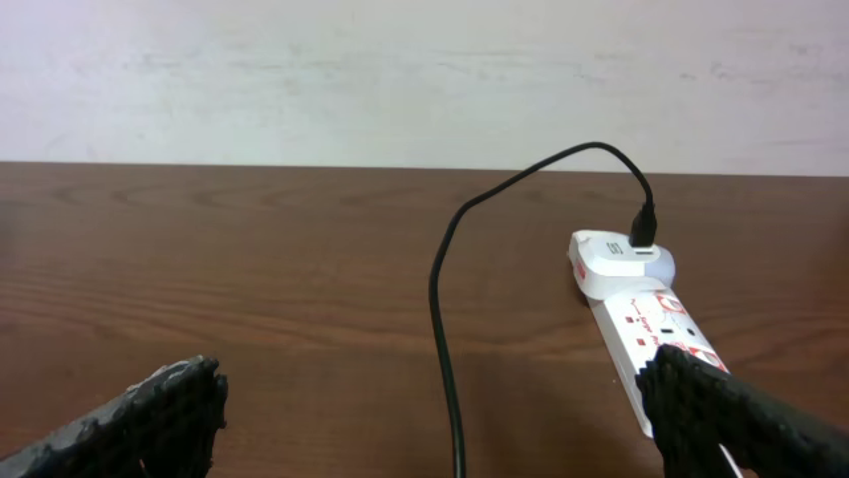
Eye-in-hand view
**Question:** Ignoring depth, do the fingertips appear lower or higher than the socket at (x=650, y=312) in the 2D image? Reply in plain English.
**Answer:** In the 2D image, the fingertips appear lower than the socket at (x=650, y=312).

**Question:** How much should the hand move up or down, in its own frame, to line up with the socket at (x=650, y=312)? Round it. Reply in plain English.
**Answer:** In the gripper frame, the vertical correction needed to align with the socket at (x=650, y=312) is 0.11 meters down.

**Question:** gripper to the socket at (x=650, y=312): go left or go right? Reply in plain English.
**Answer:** Compared with the jaws, the socket at (x=650, y=312) is off to the right.

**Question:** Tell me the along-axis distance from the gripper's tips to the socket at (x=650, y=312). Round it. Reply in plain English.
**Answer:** In the gripper's forward direction, the gap from the tips to the socket at (x=650, y=312) measures 0.19 meters.

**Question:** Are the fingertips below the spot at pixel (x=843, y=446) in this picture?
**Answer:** No.

